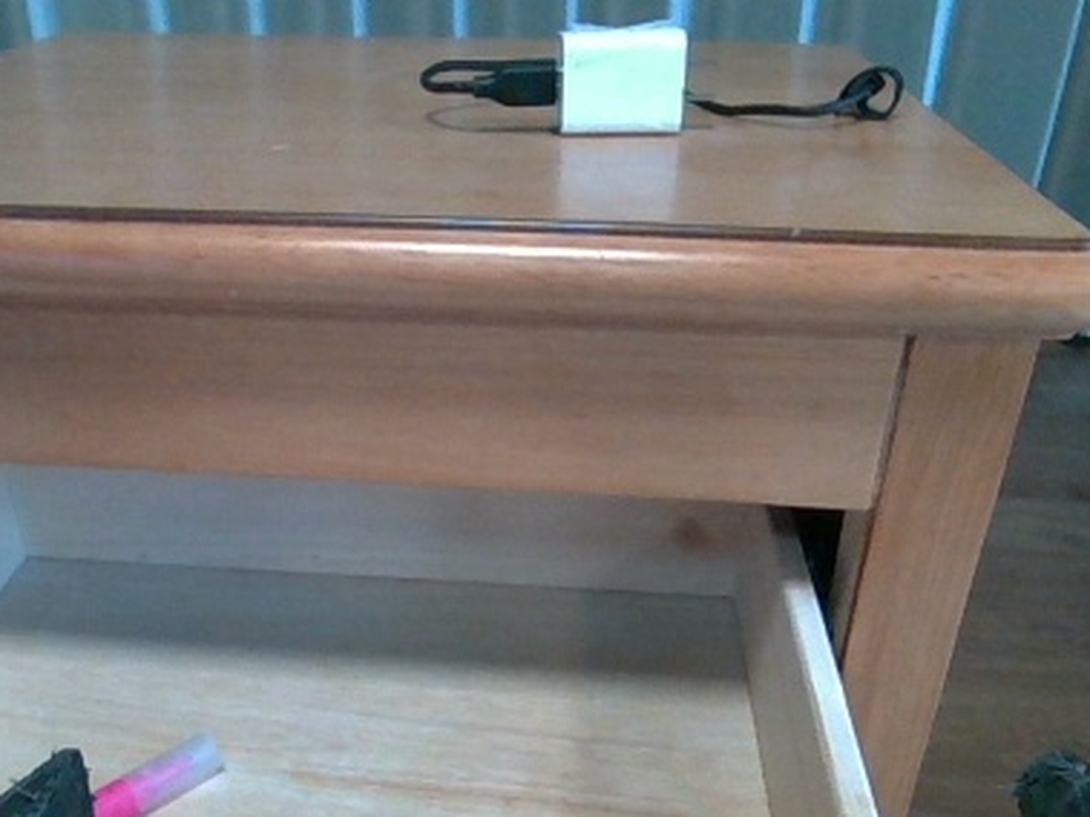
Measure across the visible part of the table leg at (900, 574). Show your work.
True span ≈ 4.3 cm
Edge pixels: (845, 559), (967, 594)
Apparent span = sqrt((967 - 845)^2 + (594 - 559)^2) = 127 px
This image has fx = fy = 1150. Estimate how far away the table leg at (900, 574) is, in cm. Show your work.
Distance = focal length * true span / apparent span = 1150 * 4.3 / 127 = 38.9 cm
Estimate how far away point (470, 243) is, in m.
0.337
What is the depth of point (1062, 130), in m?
1.572
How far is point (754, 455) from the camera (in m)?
0.371
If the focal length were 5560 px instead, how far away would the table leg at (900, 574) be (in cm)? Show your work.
Distance = focal length * true span / apparent span = 5560 * 4.3 / 127 = 188.3 cm
